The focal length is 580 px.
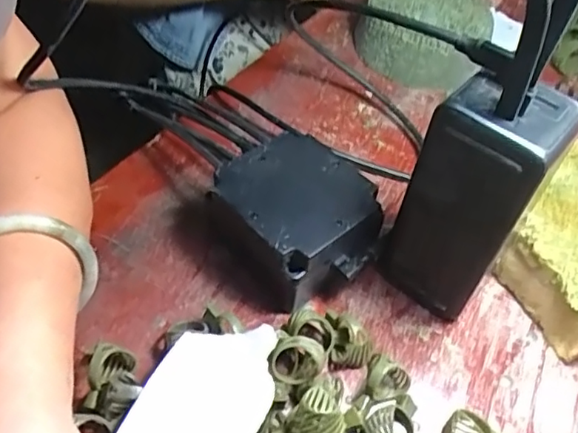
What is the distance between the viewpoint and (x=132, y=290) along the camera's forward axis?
327 millimetres

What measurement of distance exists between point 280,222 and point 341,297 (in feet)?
0.222

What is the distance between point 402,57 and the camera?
45.9 cm

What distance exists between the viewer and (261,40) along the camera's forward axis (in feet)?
2.255

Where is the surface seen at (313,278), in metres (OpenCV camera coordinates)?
(0.014, 0.034, 0.320)

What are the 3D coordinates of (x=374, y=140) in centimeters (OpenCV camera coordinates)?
(6.3, -5.7, 42.5)

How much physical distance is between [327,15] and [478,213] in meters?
0.278

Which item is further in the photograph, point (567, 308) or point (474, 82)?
point (567, 308)

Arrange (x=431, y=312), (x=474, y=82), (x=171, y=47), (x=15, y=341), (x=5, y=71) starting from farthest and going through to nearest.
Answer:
1. (x=171, y=47)
2. (x=431, y=312)
3. (x=5, y=71)
4. (x=474, y=82)
5. (x=15, y=341)

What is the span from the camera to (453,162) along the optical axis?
0.859 feet

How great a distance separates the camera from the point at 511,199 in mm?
257

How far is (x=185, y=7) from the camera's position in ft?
2.041

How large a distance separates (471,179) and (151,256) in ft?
0.611

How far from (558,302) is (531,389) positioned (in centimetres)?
4.9

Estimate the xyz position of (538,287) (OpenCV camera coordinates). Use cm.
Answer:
(14.2, 4.0, 32.6)

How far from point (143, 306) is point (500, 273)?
0.696 ft

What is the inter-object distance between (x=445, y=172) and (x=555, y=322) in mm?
121

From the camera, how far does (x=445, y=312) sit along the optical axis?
0.327 meters

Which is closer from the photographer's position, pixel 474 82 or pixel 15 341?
pixel 15 341

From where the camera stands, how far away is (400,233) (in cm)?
31.8

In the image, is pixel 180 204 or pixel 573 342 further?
pixel 180 204

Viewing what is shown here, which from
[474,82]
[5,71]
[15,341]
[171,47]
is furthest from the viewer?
[171,47]

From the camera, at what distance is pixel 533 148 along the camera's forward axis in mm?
234
